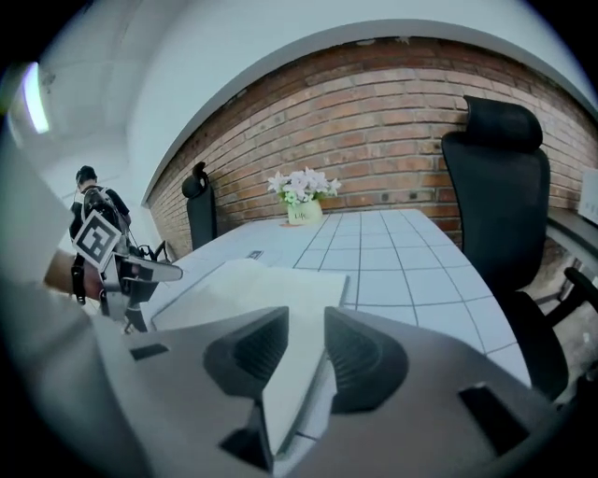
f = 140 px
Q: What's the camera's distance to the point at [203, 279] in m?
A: 0.27 meters from the camera.
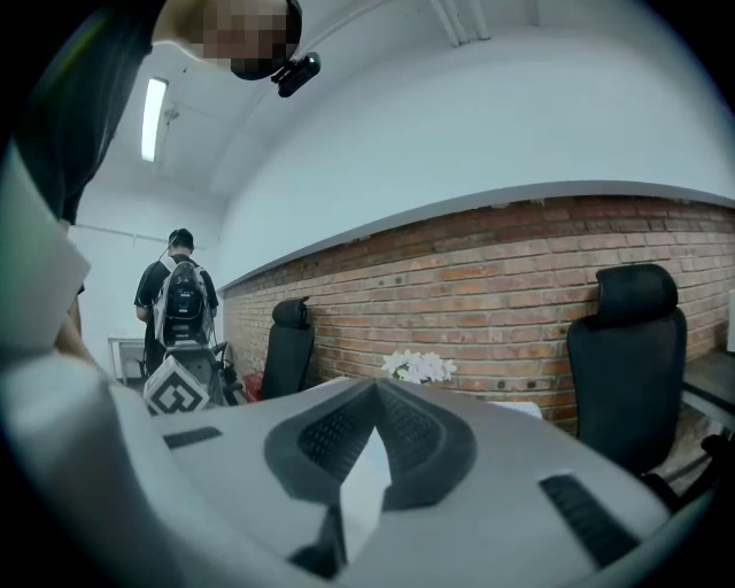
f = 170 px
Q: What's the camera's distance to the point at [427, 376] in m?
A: 0.46 meters from the camera.
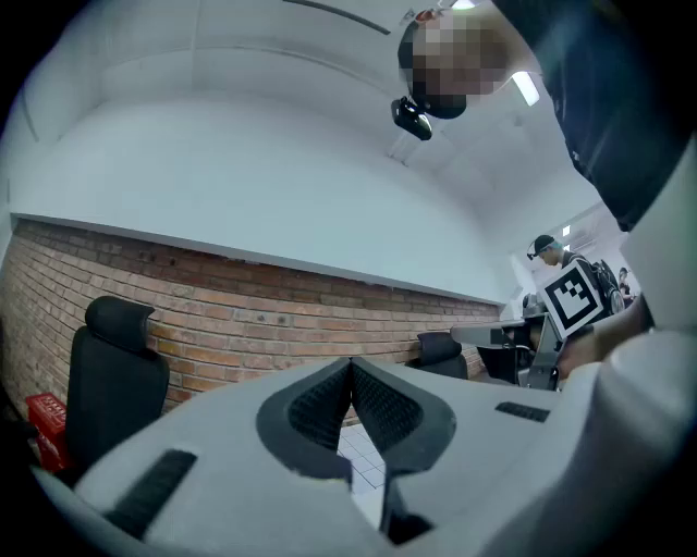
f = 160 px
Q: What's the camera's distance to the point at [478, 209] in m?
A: 2.22 meters from the camera.
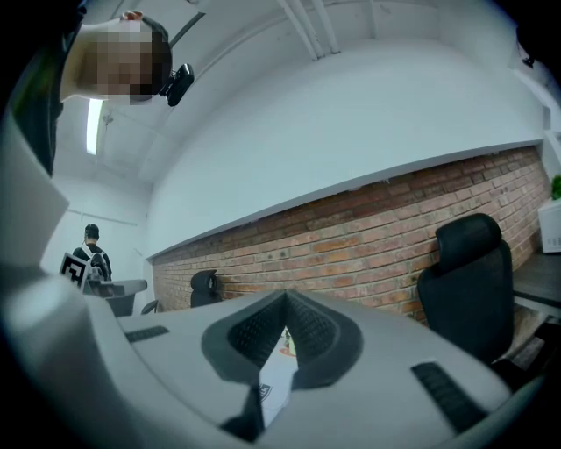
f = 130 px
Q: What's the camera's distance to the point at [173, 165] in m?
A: 1.71 meters from the camera.
